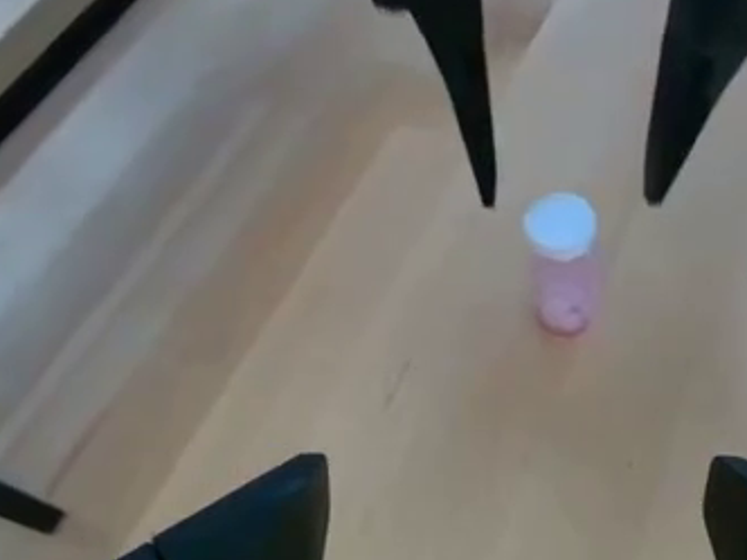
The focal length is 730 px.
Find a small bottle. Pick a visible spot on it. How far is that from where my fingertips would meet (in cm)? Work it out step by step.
Where the fingertips would meet: at (517, 500), depth ≈ 11.0 cm
Small bottle: at (561, 221), depth ≈ 26.7 cm
Ahead = object depth − fingertip depth = 26.7 − 11.0 = 15.7 cm
Right of the fingertips ≈ 3.1 cm
Down from the fingertips ≈ -7.5 cm
Distance = √(ahead² + right² + down²) = √(15.7² + 3.1² + (-7.5)²) = 17.7 cm
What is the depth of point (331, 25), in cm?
45.1
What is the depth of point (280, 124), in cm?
41.2
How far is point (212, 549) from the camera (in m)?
0.075
